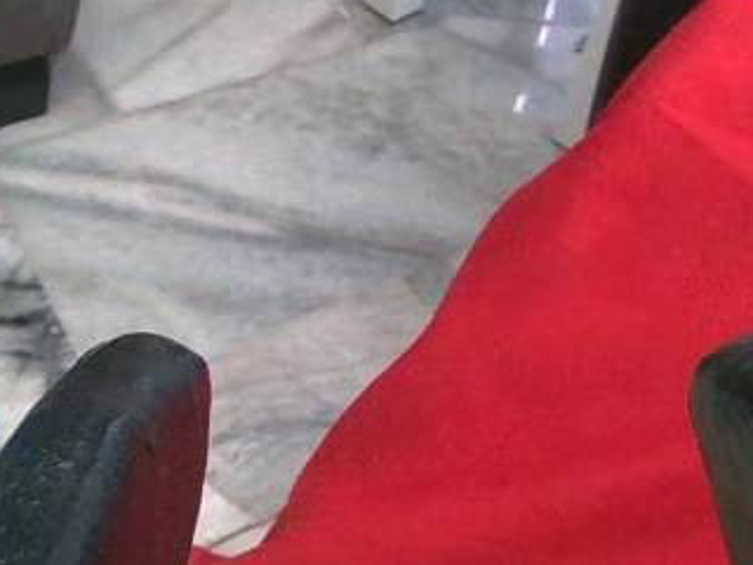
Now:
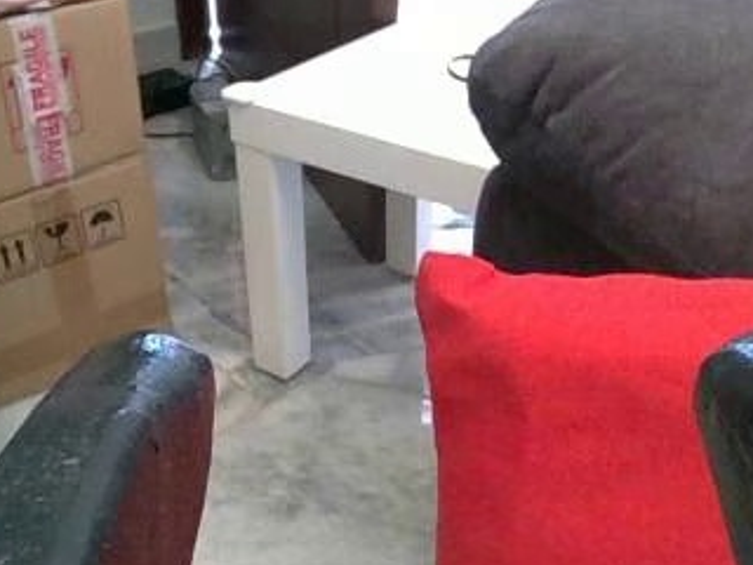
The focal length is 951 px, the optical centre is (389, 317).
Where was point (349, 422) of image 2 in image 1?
[449, 79]
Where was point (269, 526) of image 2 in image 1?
[349, 161]
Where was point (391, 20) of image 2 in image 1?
out of view
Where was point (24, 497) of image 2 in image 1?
on the gripper
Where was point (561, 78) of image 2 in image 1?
out of view
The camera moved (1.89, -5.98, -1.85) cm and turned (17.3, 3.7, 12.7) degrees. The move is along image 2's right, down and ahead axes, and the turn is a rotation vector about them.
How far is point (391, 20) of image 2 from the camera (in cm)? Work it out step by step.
Same point in image 1: out of view, so can't triangulate
Depth ~ 109.5 cm
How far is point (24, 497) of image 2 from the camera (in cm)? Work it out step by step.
Same point in image 1: it moves with the camera, so can't triangulate
Depth ~ 6.7 cm
